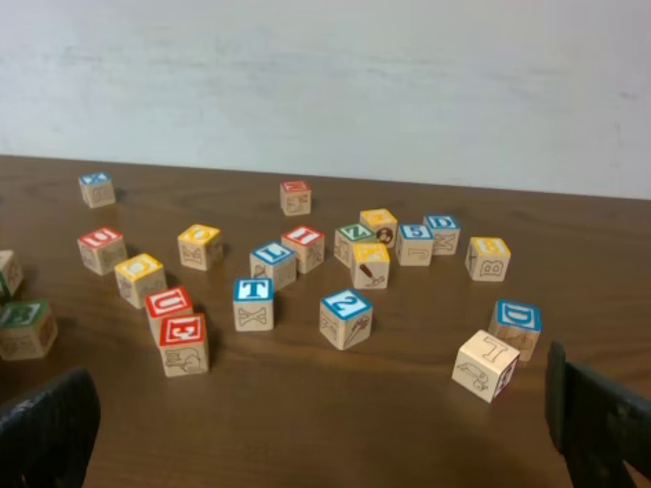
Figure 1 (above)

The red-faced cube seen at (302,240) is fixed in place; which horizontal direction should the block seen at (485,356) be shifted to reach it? Left
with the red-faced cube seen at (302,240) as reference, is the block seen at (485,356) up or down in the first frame Down
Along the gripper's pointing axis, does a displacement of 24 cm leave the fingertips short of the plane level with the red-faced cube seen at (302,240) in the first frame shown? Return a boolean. True
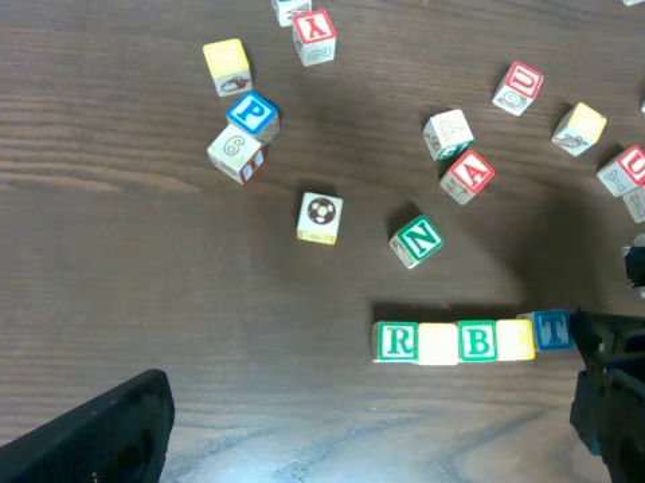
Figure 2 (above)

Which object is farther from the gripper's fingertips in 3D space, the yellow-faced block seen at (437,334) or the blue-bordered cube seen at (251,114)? The blue-bordered cube
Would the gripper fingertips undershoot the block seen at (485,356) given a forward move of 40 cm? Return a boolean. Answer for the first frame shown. False
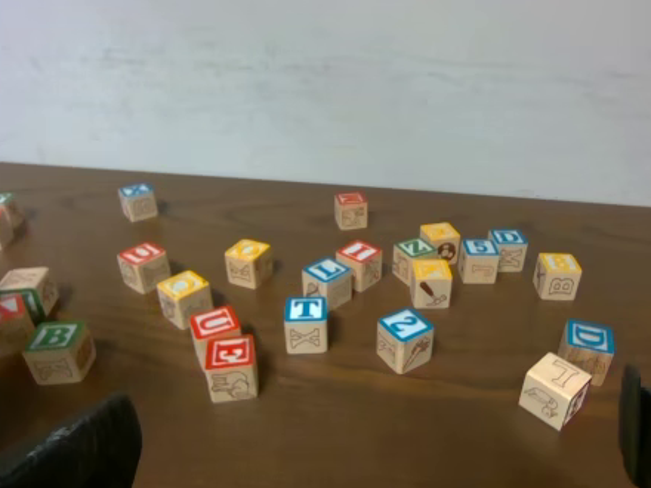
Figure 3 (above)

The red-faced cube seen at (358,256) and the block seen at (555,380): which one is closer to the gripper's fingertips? The block
